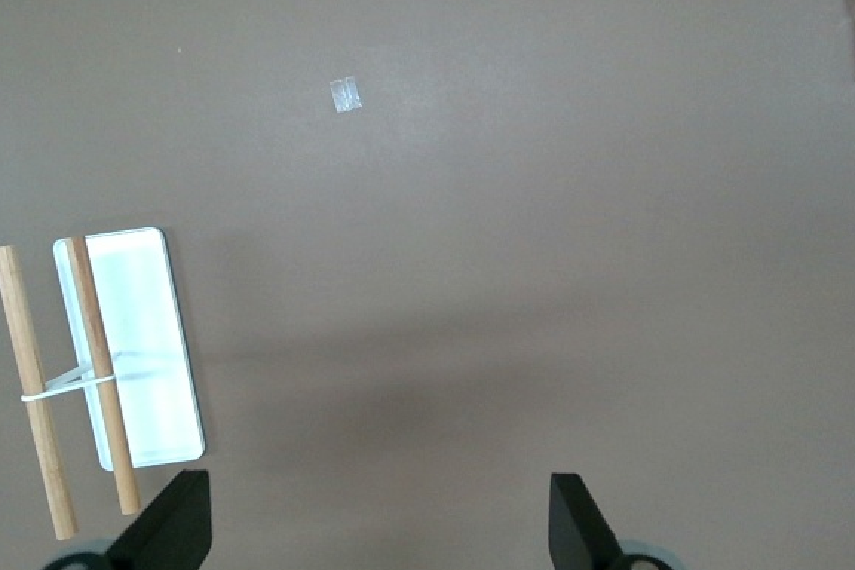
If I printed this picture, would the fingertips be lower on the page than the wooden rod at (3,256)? yes
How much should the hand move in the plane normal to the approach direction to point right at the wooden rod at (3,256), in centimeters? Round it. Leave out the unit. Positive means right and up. -31, 5
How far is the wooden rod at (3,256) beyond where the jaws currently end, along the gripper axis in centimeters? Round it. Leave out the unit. 27
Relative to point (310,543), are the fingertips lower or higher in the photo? higher
